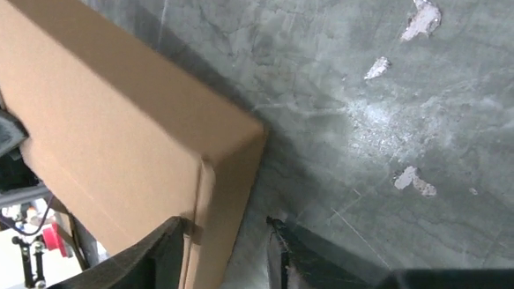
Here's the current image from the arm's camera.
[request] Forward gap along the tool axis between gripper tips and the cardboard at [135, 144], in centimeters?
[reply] Approximately 2.5 cm
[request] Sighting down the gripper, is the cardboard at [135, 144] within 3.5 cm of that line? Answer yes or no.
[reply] No
